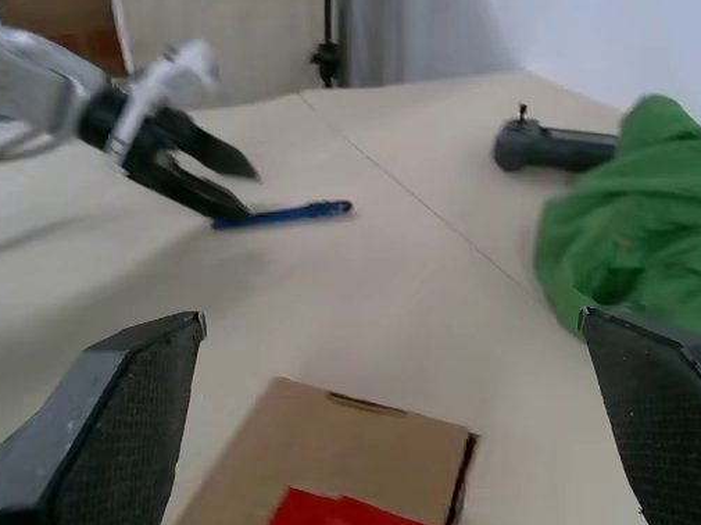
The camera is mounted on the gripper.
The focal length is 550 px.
Of the two, the surface at (696,367) and the surface at (494,296), which is closest to the camera?

The surface at (696,367) is closest.

What is the distance between the camera and the surface at (88,372)? (in inches)

Looks like 2.8 inches.

From the camera, how far is the surface at (56,117)? (in inches)

14.8 inches or so.

Looking at this photo, what's the depth of the surface at (293,385)? (in inches)

Its depth is about 9.7 inches.

Depth check: is the surface at (678,113) in front of the surface at (419,475) from the camera's point of view? Reply YES or NO.

NO

